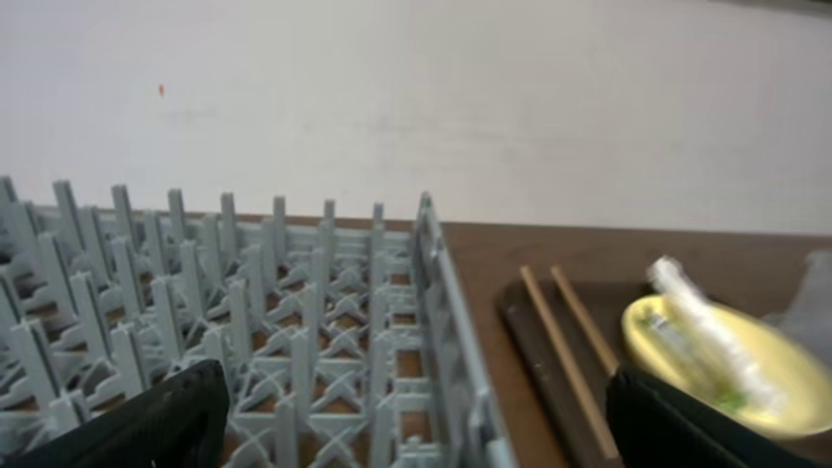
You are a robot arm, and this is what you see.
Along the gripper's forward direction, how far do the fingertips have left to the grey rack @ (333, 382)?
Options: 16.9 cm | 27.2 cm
16.9 cm
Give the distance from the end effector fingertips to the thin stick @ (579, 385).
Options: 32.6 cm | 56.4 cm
32.6 cm
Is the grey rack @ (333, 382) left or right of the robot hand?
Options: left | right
left
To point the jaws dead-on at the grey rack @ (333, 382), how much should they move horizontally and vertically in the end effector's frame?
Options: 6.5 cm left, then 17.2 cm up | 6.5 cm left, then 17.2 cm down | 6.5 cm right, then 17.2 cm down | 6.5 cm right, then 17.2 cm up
6.5 cm left, then 17.2 cm down
